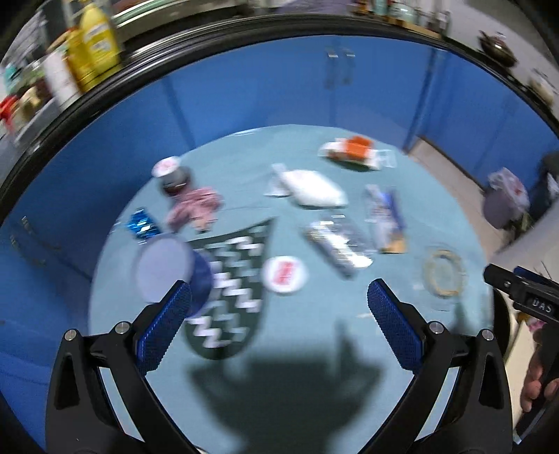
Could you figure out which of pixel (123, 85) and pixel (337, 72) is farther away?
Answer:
pixel (337, 72)
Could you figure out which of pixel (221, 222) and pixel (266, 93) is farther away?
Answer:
pixel (266, 93)
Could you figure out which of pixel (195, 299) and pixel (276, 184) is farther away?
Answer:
pixel (276, 184)
